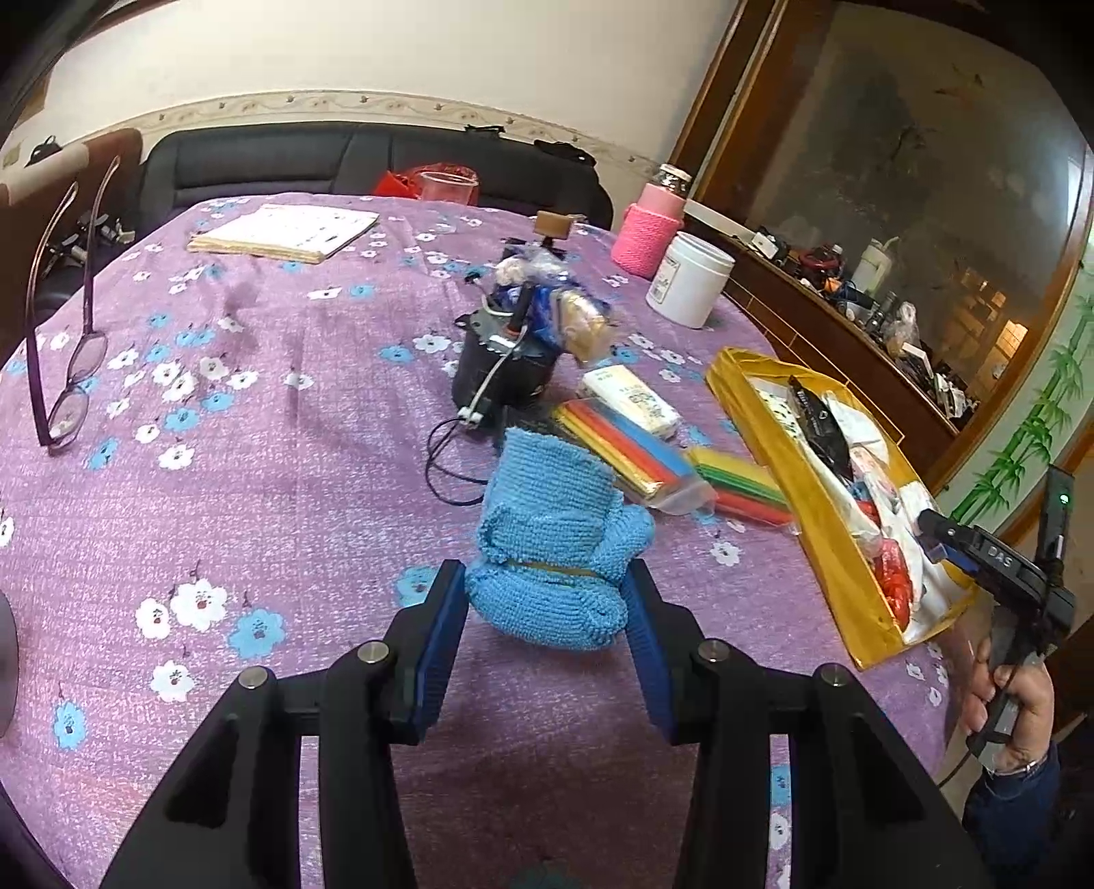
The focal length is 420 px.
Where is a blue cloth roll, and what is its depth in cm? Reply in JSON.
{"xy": [554, 548], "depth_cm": 10.6}
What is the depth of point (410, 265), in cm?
38.5
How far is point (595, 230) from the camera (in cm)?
67.2
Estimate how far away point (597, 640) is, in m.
0.103
